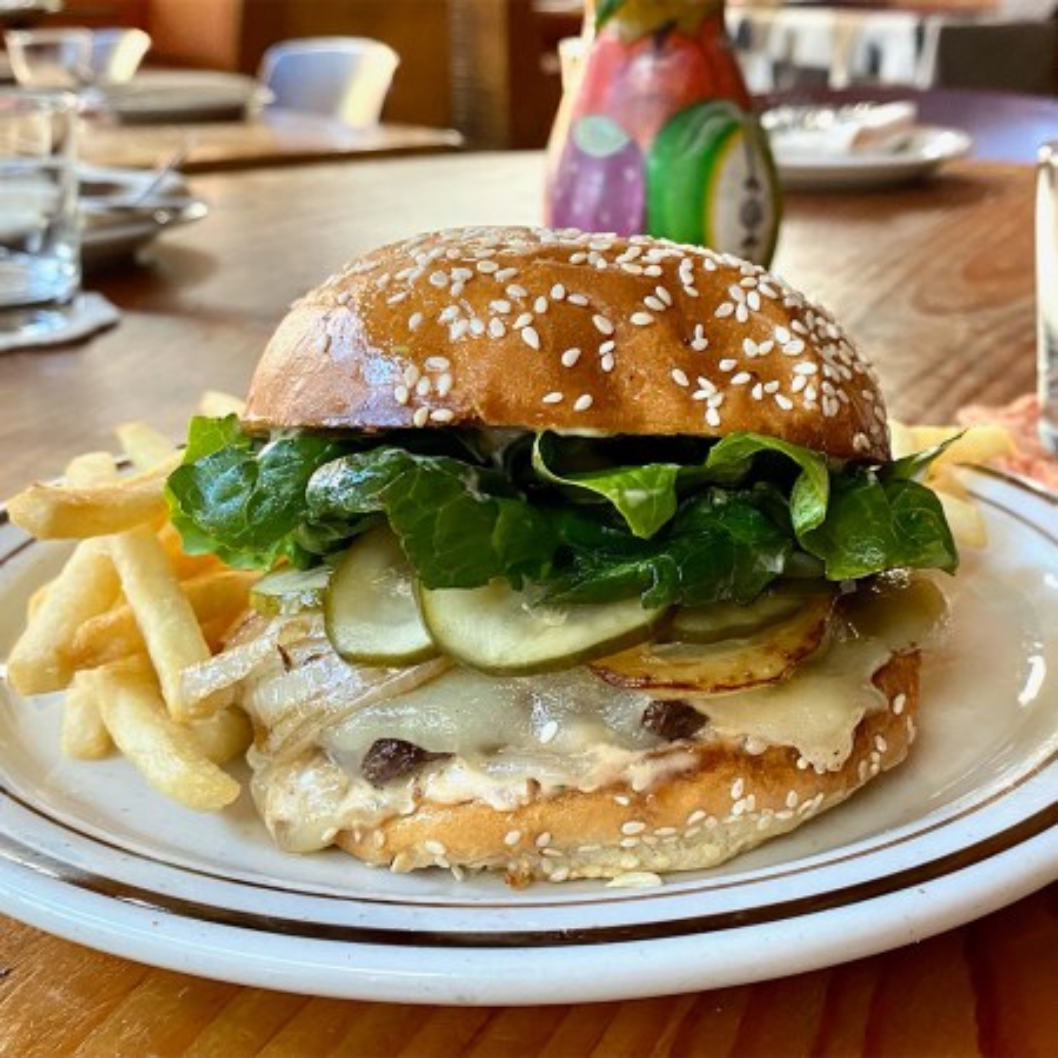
the french fry seen at <163, 617>_width - 1.0 cm.
camera range to the sesame seed bun seen at <565, 346> - 42.4 cm.
the pickle slice seen at <530, 628> depth - 41.5 cm.
the sesame seed bun seen at <565, 346> actual length - 10.9 cm.
